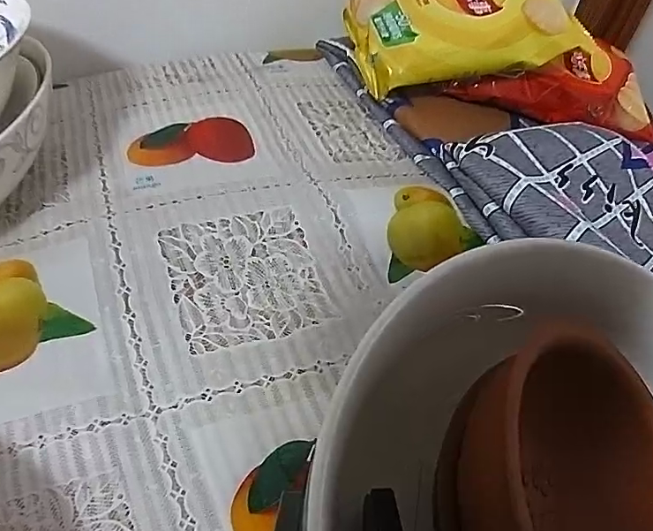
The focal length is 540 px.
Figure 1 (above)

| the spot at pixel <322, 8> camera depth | 45.2 cm |
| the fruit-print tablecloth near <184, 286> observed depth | 26.9 cm |
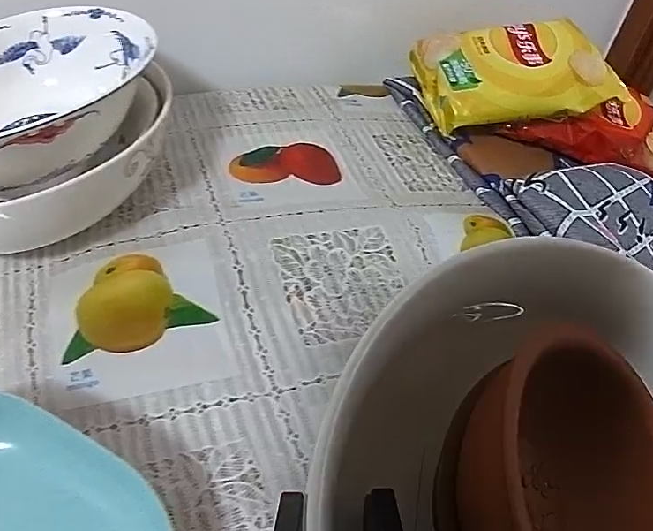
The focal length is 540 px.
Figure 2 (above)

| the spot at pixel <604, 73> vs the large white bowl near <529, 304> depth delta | 28.9 cm |
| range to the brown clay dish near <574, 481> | 11.5 cm |
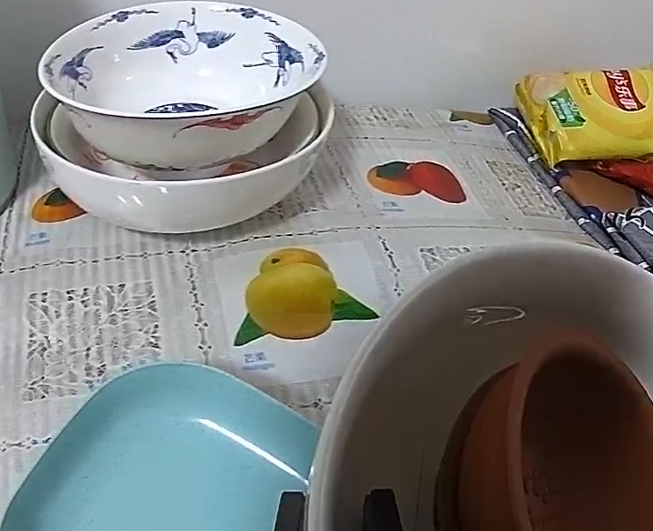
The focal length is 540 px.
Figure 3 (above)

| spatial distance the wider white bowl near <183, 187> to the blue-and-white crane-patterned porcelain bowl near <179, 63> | 16.8 cm |
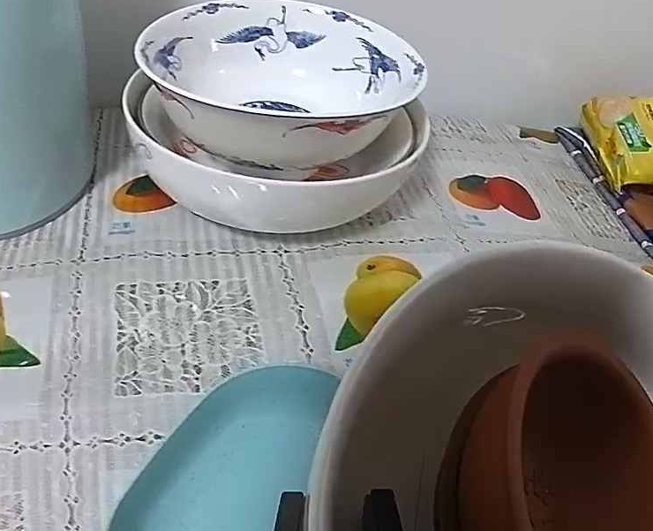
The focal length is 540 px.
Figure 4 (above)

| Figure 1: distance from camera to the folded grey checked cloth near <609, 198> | 33.4 cm |
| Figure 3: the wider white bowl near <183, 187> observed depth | 26.9 cm |
